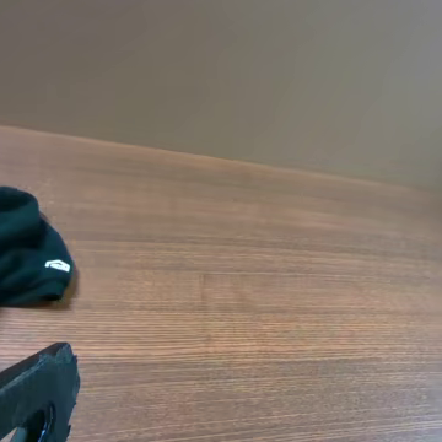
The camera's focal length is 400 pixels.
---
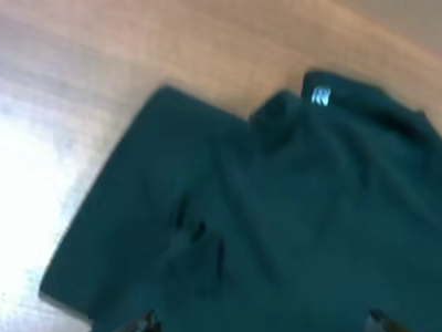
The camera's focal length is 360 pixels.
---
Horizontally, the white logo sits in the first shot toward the left.
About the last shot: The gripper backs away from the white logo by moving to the left.
